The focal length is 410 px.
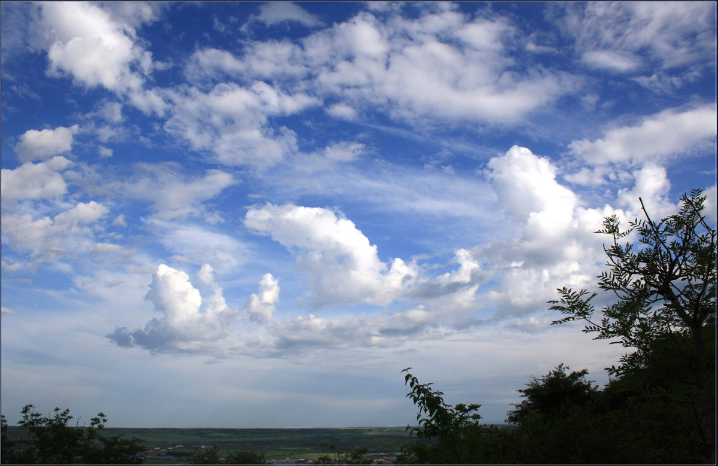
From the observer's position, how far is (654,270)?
23.8ft

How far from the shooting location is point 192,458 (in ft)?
25.6

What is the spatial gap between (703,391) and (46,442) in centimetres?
1229

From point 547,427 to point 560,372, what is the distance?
23.1 meters

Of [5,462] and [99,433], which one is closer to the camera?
[5,462]

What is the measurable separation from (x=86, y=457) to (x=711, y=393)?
1167cm

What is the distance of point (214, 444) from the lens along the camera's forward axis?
28.8 feet

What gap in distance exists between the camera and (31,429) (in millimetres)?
8984

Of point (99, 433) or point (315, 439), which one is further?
point (315, 439)

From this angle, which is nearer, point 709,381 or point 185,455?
point 709,381

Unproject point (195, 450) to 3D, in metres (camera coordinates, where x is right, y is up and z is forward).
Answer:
(-3.18, -4.22, 8.06)

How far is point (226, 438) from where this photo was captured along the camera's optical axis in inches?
539

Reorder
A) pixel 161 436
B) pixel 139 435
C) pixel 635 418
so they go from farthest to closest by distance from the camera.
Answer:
pixel 161 436
pixel 139 435
pixel 635 418

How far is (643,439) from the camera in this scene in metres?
7.86

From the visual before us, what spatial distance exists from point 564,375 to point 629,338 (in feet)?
82.6

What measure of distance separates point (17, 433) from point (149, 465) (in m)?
3.44

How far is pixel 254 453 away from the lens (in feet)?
26.2

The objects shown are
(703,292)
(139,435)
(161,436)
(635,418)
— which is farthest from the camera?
(161,436)

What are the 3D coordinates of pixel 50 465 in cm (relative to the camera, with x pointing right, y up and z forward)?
(-582, -438, 782)

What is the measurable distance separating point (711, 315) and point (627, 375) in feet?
6.17

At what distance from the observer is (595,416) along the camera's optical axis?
1127 centimetres

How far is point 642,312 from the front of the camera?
23.1 ft

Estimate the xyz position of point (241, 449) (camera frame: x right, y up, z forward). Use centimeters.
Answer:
(-239, -441, 845)
